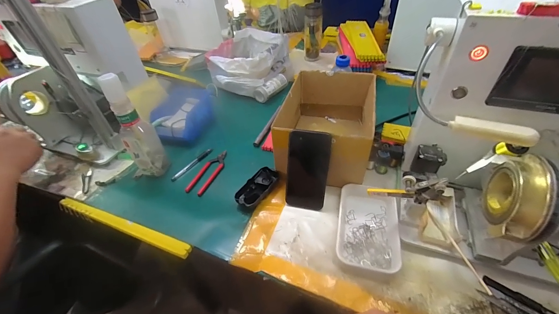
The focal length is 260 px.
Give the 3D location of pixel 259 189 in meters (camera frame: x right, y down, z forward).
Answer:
(-0.046, 0.072, 0.571)

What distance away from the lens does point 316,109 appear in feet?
2.449

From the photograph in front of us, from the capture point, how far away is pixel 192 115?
0.723m

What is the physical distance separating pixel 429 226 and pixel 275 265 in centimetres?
28.6

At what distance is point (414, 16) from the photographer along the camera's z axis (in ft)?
2.624

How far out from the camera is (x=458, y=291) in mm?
406

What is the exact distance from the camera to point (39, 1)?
60.0 cm

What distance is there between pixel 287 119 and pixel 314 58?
1.889 feet

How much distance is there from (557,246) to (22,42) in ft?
4.306

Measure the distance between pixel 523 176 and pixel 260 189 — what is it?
432 mm

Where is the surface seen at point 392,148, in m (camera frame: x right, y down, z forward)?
(0.255, -0.018, 0.577)

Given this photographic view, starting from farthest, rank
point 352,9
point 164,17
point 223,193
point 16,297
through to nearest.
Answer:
1. point 352,9
2. point 164,17
3. point 16,297
4. point 223,193

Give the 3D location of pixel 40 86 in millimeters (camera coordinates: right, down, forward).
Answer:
(-661, -195, 699)

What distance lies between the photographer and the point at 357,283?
0.420 m

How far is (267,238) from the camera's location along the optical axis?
1.604 ft

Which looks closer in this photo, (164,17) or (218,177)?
(218,177)

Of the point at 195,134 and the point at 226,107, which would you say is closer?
the point at 195,134

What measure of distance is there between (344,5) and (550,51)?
236.9 centimetres

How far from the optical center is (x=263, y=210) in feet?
1.760

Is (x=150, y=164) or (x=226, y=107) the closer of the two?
(x=150, y=164)

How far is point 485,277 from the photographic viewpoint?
1.349 ft

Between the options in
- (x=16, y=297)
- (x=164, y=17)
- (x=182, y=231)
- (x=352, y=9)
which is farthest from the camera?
(x=352, y=9)

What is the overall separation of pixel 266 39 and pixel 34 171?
34.38 inches
